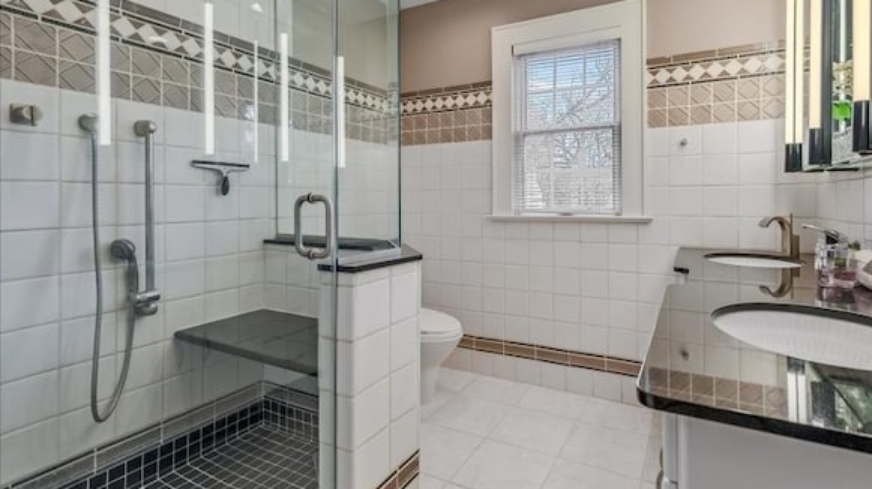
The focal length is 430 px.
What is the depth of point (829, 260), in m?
1.320
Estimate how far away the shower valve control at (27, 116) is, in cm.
131.4
